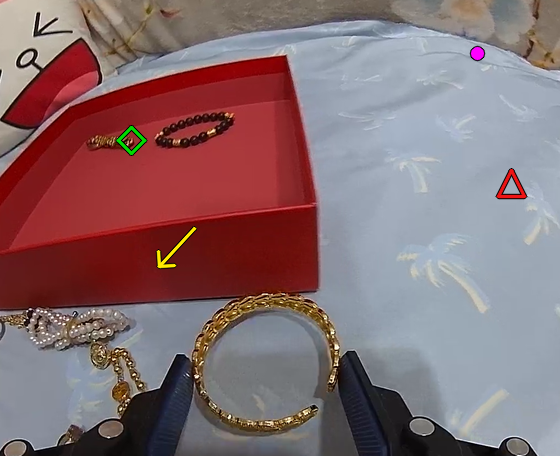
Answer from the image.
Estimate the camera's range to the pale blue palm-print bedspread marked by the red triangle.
0.202 metres
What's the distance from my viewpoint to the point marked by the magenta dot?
0.350 metres
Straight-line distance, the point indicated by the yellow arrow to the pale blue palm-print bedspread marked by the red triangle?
0.231 metres
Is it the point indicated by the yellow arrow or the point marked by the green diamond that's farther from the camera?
The point marked by the green diamond
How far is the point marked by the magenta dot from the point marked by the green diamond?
0.427 metres
